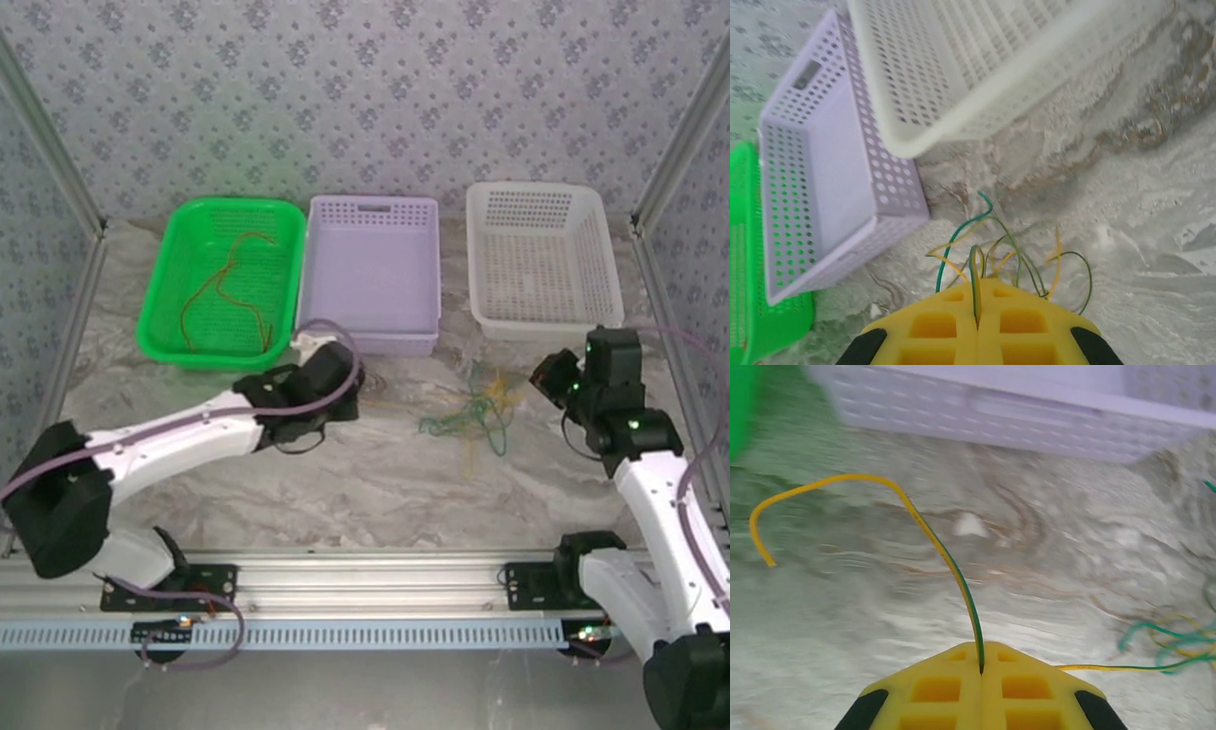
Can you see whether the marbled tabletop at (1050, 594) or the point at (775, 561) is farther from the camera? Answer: the marbled tabletop at (1050, 594)
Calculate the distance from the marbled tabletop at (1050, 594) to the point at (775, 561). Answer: 7.2 in
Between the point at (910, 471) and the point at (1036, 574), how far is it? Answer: 4.6 in
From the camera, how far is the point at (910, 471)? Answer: 8.3 in
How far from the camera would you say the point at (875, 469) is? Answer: 8.0 in
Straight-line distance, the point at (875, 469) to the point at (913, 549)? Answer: 2.4 in
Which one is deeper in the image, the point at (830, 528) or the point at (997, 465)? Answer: the point at (997, 465)
